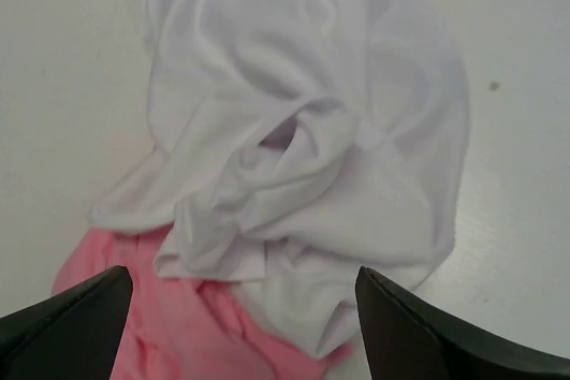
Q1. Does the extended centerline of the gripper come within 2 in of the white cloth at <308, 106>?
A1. Yes.

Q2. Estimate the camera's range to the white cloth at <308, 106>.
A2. Approx. 9.7 in.

